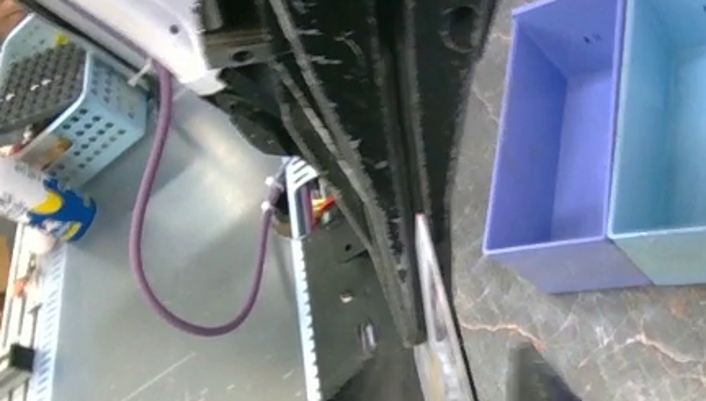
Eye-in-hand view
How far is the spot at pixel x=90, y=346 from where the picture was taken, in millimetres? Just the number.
752
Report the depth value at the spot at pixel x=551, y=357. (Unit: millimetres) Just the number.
407
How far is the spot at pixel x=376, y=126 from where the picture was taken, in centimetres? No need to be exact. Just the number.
16
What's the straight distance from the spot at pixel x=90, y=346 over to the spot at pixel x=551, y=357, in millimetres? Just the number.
518
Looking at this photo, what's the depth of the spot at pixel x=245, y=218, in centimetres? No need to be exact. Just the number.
68
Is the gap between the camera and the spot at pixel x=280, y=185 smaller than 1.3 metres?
Yes
